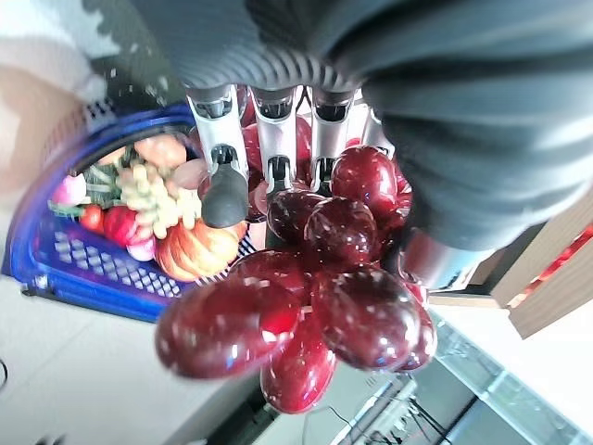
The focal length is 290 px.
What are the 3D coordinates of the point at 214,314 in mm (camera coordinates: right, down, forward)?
(-21, 18, 70)

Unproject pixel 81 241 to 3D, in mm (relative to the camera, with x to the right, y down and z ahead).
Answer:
(-348, 0, 461)

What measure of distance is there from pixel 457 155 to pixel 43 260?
0.480 metres

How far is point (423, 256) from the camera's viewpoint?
3.29 inches

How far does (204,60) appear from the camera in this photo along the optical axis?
69mm

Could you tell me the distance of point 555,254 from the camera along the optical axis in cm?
48.9

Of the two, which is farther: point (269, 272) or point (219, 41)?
point (269, 272)

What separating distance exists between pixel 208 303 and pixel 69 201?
1.714ft

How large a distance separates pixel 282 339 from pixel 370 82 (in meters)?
0.065

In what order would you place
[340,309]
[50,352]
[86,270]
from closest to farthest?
1. [340,309]
2. [86,270]
3. [50,352]

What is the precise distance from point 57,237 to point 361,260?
0.495 meters

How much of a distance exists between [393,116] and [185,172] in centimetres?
48.6

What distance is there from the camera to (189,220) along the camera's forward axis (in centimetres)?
54.3

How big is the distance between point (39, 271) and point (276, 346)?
17.10 inches

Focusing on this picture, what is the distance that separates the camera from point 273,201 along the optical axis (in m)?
0.124

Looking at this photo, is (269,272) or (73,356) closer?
(269,272)

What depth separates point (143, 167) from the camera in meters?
0.472

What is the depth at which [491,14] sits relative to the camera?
0.035 meters

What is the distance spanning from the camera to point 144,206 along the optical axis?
19.19 inches

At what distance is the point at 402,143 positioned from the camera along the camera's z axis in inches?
2.47

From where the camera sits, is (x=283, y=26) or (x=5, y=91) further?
(x=5, y=91)

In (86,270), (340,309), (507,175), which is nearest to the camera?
(507,175)

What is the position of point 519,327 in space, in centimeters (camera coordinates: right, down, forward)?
(50.0, 19.8, 67.2)
